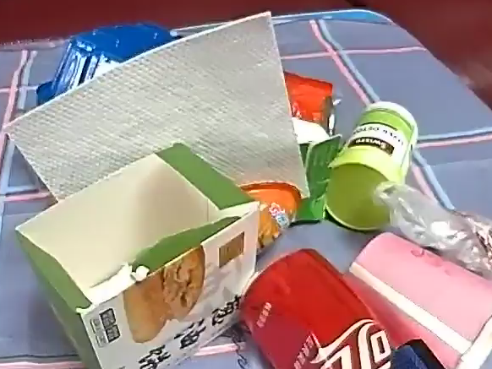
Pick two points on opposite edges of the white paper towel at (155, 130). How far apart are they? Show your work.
Actual size ≈ 13.6 cm
Endpoints: (27, 158), (288, 103)
Size in pixels = √((288 − 27)² + (158 − 103)²) = 267 px
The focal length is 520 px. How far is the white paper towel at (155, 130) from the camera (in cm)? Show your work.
Distance = focal length × actual size ÷ size in pixels = 520 × 13.6 ÷ 267 = 26.5 cm
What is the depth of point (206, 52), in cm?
23.3
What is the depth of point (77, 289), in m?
0.207
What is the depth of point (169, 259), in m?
0.214
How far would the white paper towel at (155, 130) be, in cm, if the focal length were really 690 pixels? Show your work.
Distance = focal length × actual size ÷ size in pixels = 690 × 13.6 ÷ 267 = 35.1 cm
